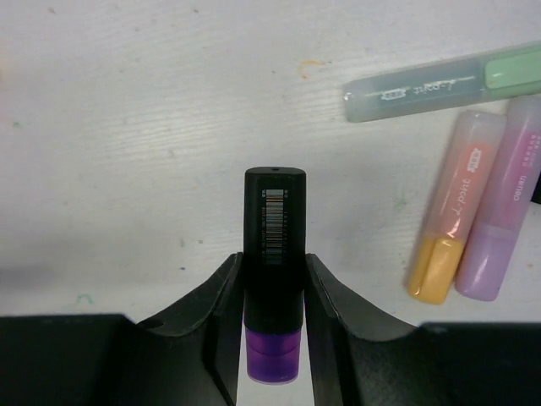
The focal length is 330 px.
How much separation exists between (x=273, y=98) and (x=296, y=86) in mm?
16

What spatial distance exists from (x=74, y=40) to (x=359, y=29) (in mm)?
194

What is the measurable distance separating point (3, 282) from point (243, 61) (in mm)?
282

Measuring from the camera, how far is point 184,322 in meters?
0.075

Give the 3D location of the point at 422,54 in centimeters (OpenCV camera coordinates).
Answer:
(8.3, -8.8, 19.0)

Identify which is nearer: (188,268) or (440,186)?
(440,186)

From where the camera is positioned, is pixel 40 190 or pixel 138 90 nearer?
pixel 138 90

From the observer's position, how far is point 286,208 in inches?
5.06

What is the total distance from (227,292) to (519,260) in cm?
19.3

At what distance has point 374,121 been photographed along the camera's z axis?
202mm

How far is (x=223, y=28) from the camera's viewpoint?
20.9 centimetres

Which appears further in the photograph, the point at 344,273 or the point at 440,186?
the point at 344,273

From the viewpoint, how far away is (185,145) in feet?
0.754

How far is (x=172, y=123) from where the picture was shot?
229 mm

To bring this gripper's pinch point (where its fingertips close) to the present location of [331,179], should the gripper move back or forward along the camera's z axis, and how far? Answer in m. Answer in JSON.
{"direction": "forward", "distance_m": 0.065}

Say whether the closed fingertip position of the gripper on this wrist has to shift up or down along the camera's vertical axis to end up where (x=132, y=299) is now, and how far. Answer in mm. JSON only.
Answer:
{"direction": "down", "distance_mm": 56}

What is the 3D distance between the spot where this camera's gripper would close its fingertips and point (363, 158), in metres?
0.094

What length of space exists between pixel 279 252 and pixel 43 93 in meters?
0.232

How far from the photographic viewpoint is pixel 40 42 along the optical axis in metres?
0.236

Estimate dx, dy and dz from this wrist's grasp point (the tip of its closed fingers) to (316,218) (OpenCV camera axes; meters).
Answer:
(0.027, -0.011, 0.072)

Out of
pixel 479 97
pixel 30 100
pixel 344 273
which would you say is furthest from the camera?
pixel 30 100

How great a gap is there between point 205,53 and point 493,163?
18.5 cm

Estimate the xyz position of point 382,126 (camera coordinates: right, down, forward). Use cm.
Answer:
(6.4, -5.0, 20.2)

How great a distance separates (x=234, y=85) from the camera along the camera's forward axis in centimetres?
21.5

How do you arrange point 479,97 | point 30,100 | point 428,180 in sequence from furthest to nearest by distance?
point 30,100 → point 428,180 → point 479,97

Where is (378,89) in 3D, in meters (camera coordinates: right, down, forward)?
(0.057, -0.067, 0.186)

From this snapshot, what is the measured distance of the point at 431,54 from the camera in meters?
0.189
